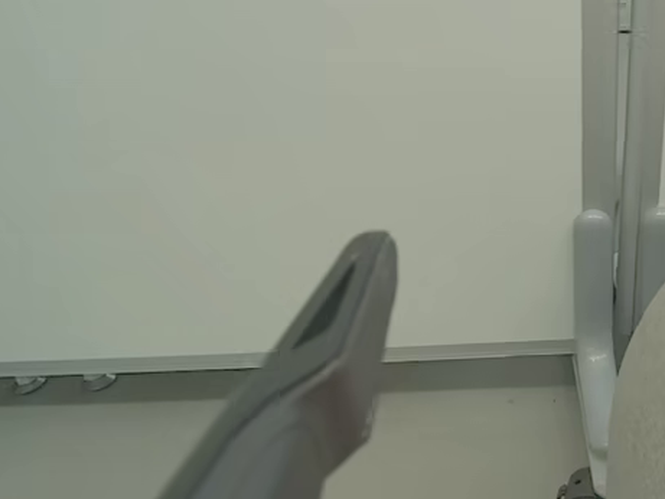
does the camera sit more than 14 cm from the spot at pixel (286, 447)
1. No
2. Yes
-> 1
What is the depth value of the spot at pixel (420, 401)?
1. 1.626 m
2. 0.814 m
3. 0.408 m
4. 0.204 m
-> 2
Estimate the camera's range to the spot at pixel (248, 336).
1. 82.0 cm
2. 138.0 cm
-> 1
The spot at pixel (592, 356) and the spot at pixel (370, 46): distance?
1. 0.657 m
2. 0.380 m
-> 2
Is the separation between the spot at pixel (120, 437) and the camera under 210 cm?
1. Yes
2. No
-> 1
